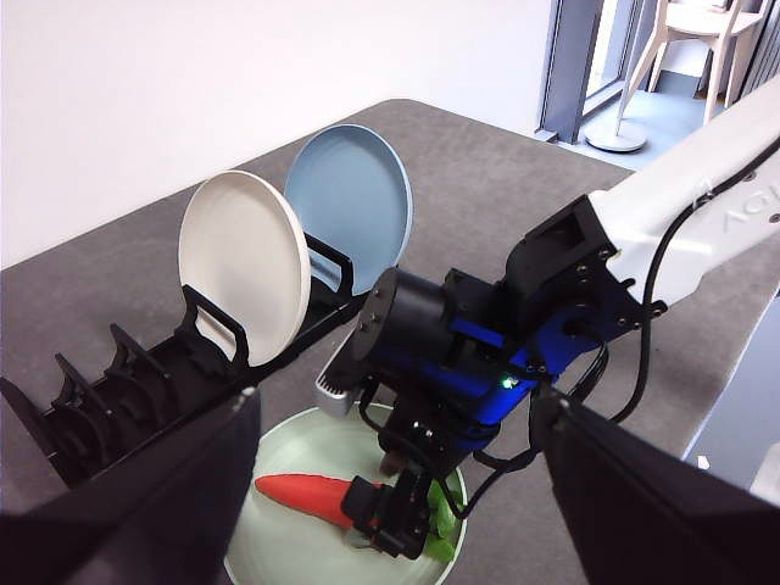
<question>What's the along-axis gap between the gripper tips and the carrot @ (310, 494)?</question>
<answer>258 mm</answer>
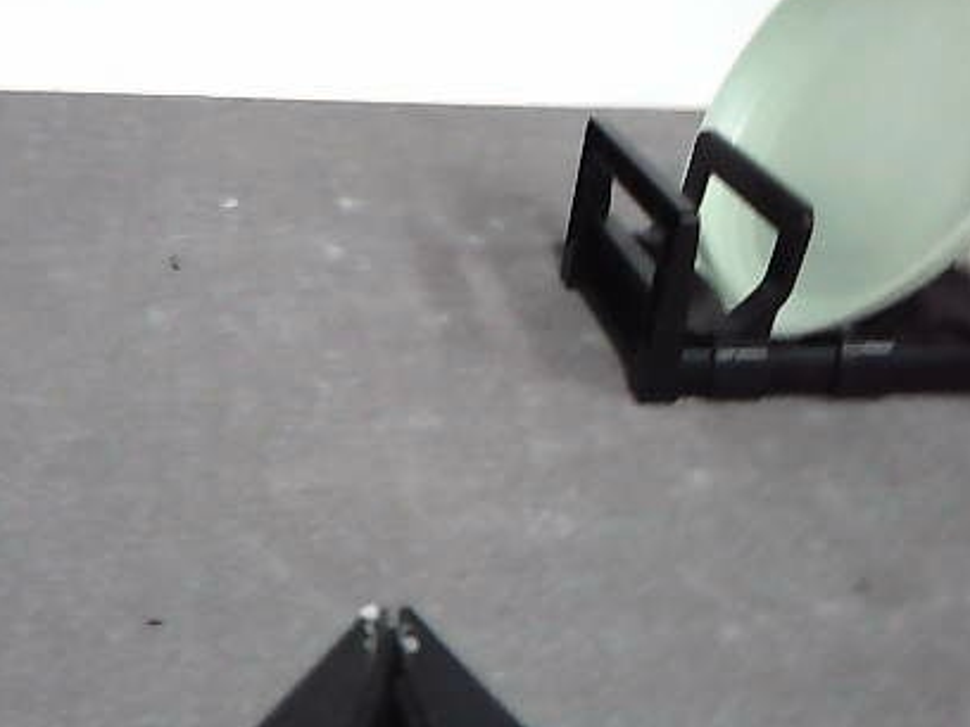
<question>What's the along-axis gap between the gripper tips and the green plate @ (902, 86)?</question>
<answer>355 mm</answer>
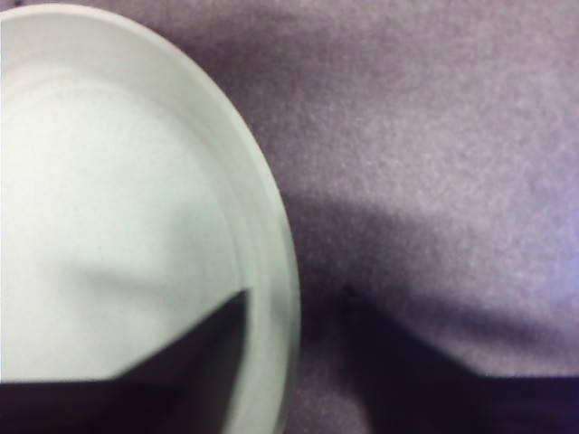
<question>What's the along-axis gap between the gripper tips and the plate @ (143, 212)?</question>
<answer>30 mm</answer>
